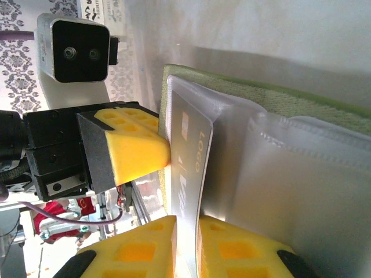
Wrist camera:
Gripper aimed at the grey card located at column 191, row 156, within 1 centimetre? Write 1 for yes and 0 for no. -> 0
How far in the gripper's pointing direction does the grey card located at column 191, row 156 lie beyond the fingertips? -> 24 millimetres.
